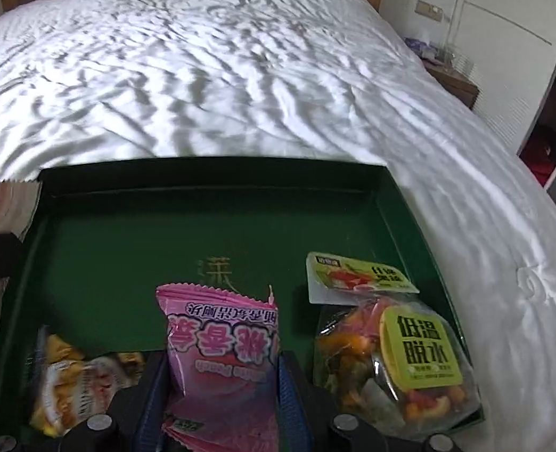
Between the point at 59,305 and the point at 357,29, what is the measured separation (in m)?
1.147

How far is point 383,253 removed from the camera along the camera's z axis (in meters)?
0.253

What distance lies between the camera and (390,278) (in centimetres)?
20.2

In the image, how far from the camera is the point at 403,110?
1.497 feet

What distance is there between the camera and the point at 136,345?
0.553 ft

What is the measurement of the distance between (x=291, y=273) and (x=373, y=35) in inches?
41.21

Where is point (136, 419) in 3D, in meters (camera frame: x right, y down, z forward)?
(-0.034, 0.048, 0.066)

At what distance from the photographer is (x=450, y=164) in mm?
369

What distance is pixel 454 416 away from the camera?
0.396ft

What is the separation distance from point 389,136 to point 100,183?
1.065ft

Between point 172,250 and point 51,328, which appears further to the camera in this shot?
point 172,250

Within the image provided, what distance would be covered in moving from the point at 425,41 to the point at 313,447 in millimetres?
1876

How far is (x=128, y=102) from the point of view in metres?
0.359

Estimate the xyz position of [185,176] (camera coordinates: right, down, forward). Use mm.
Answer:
(-72, -41, 254)

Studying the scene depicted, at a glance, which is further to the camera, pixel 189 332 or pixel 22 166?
pixel 22 166

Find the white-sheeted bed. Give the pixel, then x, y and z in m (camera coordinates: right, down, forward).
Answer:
(179, 79), at (-0.131, -0.216, 0.425)

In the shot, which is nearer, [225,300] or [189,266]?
[225,300]

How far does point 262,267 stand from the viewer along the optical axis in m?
0.223
